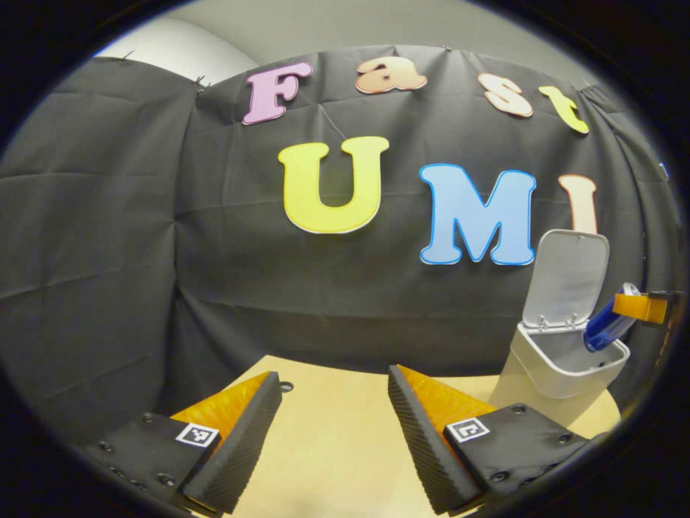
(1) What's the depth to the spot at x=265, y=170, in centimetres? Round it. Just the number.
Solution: 80
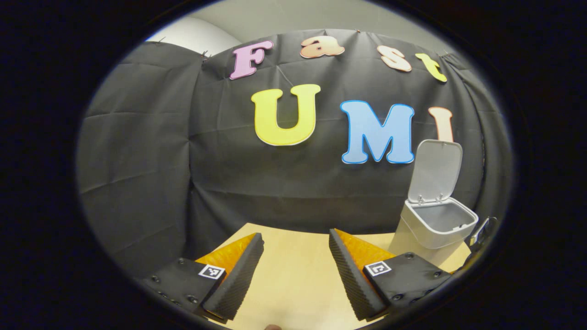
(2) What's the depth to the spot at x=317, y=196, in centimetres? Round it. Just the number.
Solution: 73
